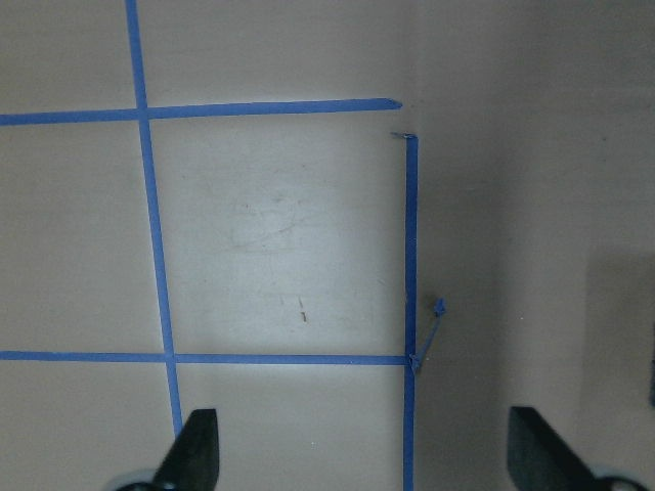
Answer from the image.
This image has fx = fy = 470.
**Question:** Tell me the distance from the viewpoint to point (233, 157).
1: 8.1 inches 2: 17.0 inches
**Answer:** 2

**Question:** How far does the camera sit from point (622, 343)?
1: 17.2 inches 2: 9.4 inches
**Answer:** 1

**Question:** Please report the distance between the lens and point (79, 54).
1: 33.2 inches 2: 8.3 inches 3: 16.6 inches
**Answer:** 3

**Question:** What's the range from the camera to point (326, 353)?
1: 76.4 inches 2: 9.0 inches 3: 37.4 inches 4: 18.3 inches
**Answer:** 4

**Question:** Depth reading at point (236, 323)?
1: 156.4 inches 2: 37.5 inches 3: 76.6 inches 4: 18.4 inches
**Answer:** 4

**Question:** If I'm looking through this camera, how far away is point (318, 215)?
1: 17.2 inches 2: 29.7 inches
**Answer:** 1

